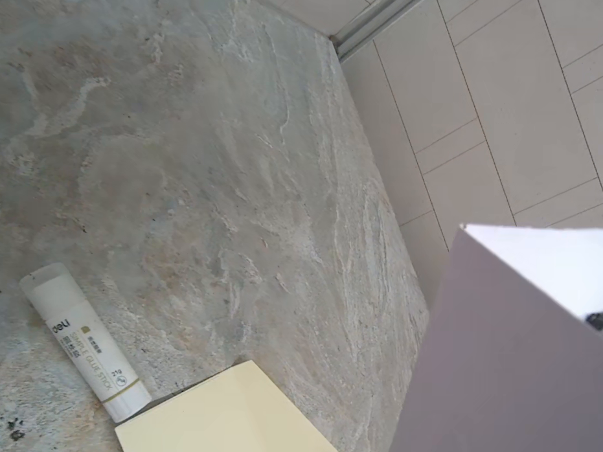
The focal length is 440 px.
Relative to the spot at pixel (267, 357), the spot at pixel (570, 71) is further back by 9.2 inches.
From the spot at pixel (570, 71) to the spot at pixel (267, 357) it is 23.4 inches.
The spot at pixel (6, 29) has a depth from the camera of 14.4 inches.
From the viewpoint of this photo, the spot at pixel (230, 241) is 17.1 inches away.
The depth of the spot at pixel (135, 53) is 17.6 inches.
